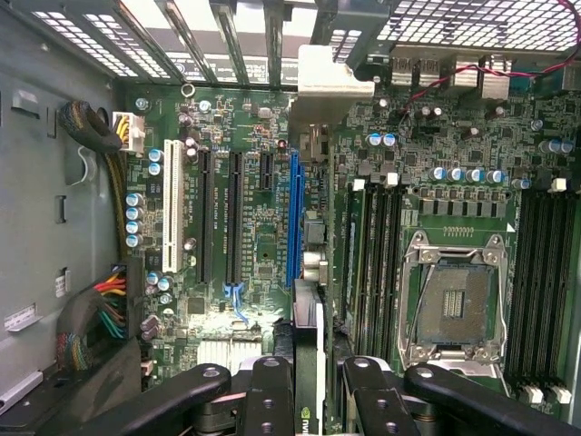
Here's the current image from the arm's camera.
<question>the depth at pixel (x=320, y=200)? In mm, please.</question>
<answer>around 246 mm</answer>
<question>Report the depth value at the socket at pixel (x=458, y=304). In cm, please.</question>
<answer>around 25.4 cm</answer>
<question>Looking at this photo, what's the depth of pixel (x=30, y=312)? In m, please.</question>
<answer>around 0.164 m</answer>
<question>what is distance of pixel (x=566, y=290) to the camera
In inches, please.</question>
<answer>around 10.1 in</answer>
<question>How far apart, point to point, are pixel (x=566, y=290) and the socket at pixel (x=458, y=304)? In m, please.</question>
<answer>around 0.081 m</answer>
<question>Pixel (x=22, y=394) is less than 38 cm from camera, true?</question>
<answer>yes</answer>
